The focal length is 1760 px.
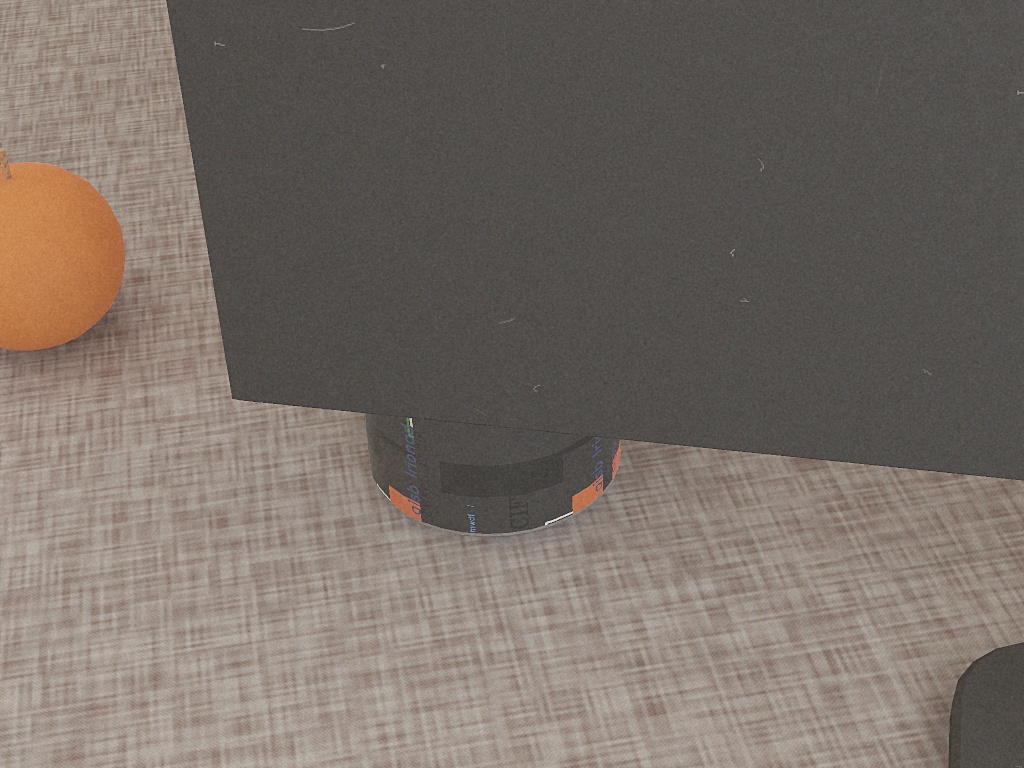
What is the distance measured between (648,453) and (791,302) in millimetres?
231

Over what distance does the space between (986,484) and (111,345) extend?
28.2 cm

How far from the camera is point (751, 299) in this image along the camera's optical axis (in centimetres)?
29.7

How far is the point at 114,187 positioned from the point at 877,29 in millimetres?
452

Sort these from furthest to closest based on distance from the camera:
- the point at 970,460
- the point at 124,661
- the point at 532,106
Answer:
the point at 124,661 → the point at 970,460 → the point at 532,106

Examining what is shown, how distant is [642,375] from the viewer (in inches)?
12.27

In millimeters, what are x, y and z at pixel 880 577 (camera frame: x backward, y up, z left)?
(-478, -52, -100)

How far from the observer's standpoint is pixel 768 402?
12.18 inches

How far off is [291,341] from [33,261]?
247 millimetres

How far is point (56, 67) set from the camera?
2.469 feet

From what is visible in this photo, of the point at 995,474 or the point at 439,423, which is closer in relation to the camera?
the point at 995,474

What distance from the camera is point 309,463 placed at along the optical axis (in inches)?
20.75

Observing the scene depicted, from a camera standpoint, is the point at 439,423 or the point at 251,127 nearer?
the point at 251,127

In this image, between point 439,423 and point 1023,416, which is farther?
point 439,423

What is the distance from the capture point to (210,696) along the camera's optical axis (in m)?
0.451

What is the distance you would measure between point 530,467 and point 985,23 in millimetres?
240

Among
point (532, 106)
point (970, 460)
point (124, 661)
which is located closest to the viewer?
point (532, 106)

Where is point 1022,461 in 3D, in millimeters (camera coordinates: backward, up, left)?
(-305, -13, -89)

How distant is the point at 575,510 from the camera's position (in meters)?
0.496

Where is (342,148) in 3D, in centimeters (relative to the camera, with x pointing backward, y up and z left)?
(-29.7, 4.0, 2.9)

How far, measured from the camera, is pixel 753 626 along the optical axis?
0.464 meters

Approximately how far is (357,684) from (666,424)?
6.58 inches

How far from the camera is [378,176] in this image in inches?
11.77
